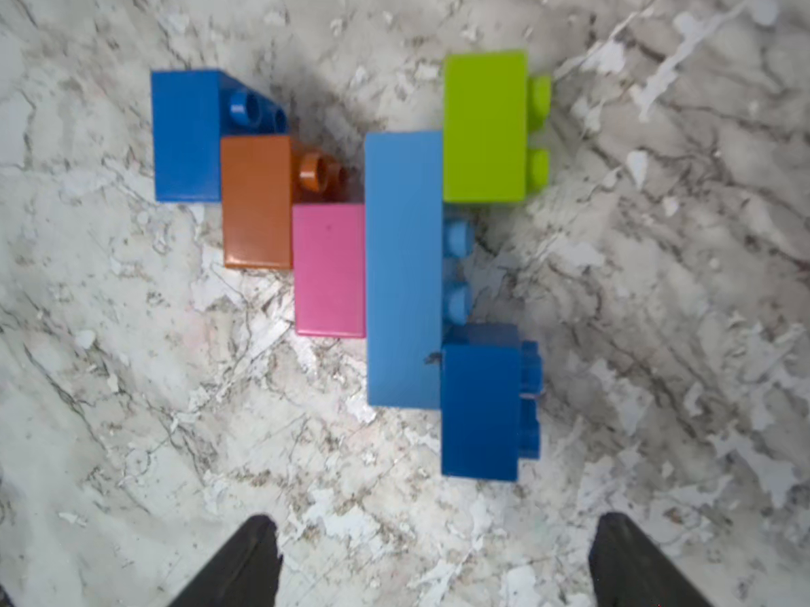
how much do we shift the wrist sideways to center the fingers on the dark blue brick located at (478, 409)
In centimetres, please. right by 1.2 cm
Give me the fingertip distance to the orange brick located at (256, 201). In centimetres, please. approximately 8.5 cm
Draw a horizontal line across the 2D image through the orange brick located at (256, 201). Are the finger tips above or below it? below
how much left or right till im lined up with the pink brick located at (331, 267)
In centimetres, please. left by 2.4 cm
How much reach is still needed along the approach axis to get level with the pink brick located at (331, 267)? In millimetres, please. approximately 40 mm
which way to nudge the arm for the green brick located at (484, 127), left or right right
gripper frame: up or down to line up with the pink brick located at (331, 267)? up
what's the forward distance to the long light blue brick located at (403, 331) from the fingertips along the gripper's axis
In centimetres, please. approximately 3.3 cm
